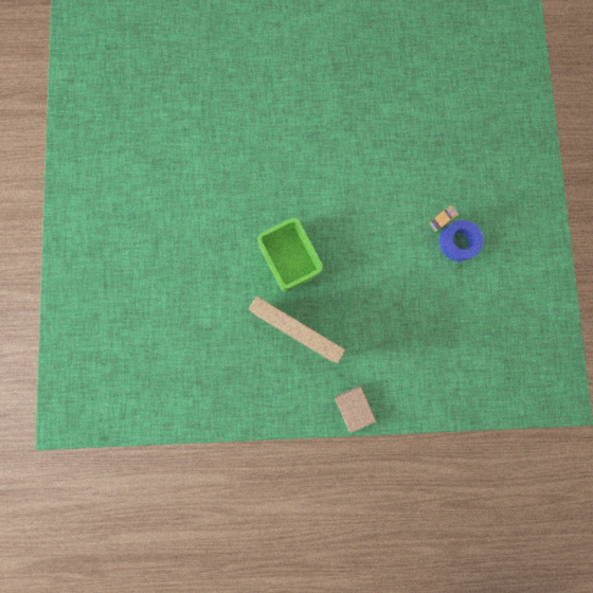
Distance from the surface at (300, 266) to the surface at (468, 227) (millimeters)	254
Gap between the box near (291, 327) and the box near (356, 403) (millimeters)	49
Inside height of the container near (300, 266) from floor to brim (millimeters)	31
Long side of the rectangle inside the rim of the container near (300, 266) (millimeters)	77
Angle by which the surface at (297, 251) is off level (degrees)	0
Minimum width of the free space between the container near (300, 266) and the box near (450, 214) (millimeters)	180
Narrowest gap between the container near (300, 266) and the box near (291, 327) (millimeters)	33
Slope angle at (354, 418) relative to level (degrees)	0
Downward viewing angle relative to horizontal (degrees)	83
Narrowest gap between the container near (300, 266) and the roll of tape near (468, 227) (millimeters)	184
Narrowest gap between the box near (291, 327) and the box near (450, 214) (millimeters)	232
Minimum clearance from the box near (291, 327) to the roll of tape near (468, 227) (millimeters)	216
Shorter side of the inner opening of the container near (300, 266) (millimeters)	55
